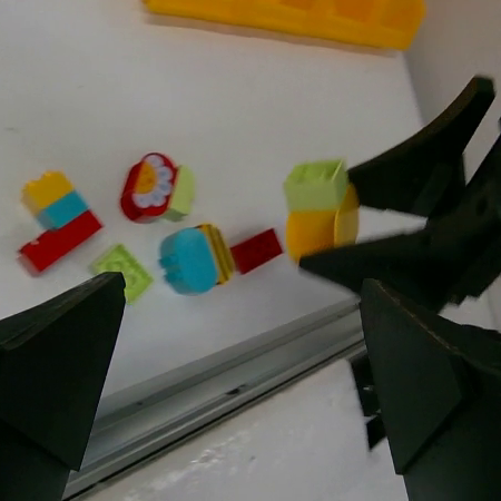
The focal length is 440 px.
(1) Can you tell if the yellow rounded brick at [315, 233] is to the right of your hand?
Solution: yes
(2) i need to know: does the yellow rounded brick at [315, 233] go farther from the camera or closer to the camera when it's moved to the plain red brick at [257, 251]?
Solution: farther
